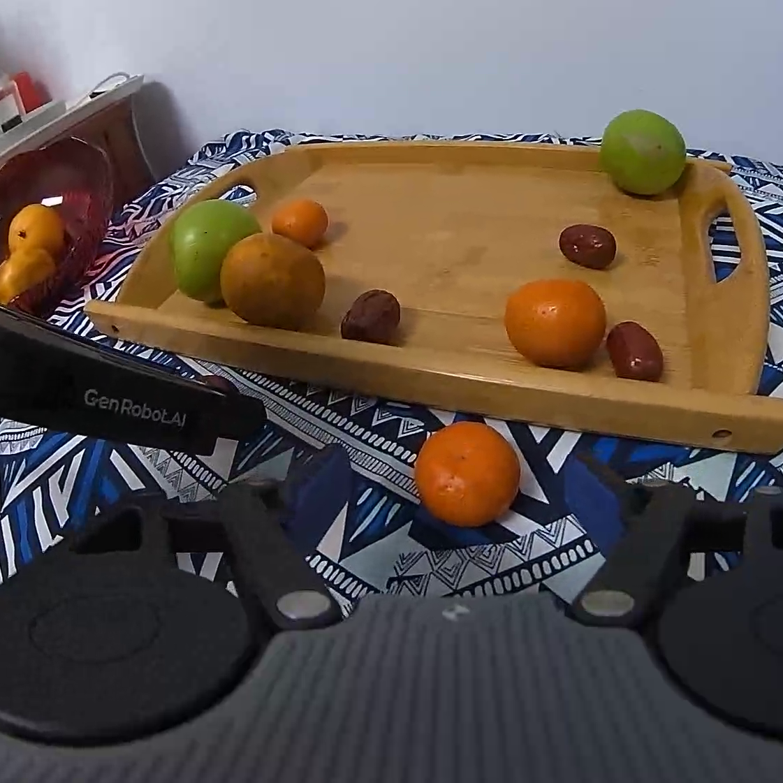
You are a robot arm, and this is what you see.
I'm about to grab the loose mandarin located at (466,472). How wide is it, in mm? 35 mm
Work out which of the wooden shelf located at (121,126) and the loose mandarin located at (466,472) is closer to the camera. the loose mandarin
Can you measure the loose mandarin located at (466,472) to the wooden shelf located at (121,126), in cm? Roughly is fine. 70 cm
